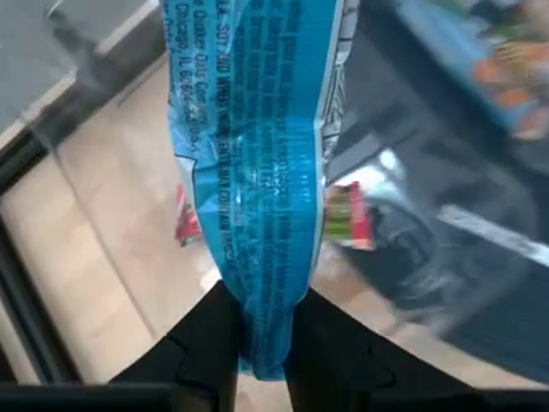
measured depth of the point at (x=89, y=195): 33.2 cm.
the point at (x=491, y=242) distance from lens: 27.1 cm.
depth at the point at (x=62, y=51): 31.8 cm.
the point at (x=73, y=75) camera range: 31.9 cm.
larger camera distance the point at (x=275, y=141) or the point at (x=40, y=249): The point at (x=40, y=249).
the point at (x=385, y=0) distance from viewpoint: 29.6 cm.
